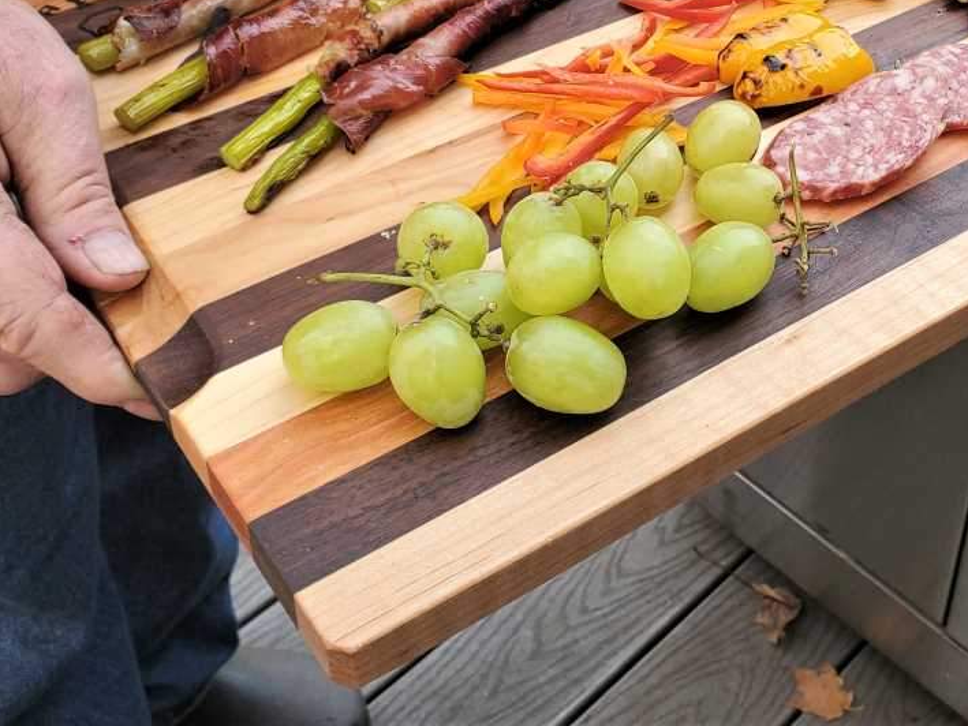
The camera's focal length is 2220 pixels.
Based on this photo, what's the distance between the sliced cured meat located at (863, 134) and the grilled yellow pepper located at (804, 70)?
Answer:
0.034 metres.
